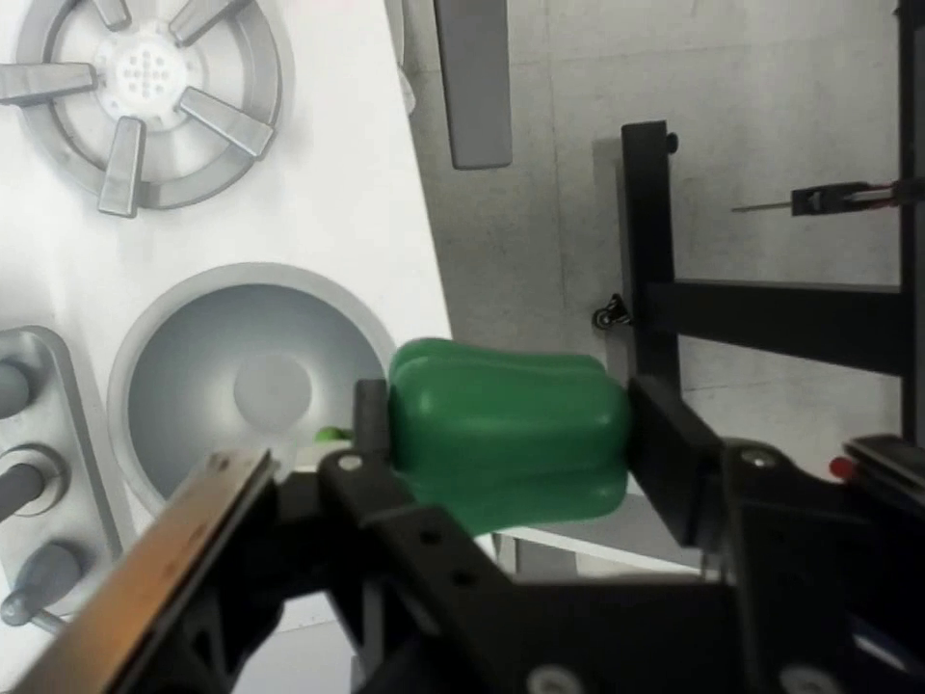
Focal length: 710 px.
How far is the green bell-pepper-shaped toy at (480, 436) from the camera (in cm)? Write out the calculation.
Actual span ≈ 5.0 cm
Edge pixels: (392, 433), (625, 443)
Apparent span = √((625 - 392)² + (443 - 433)²) = 233 px
Distance = focal length · actual span / apparent span = 710 · 5.0 / 233 = 15.2 cm
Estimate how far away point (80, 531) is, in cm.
37.2
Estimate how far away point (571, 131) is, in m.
1.25
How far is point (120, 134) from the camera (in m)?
0.35
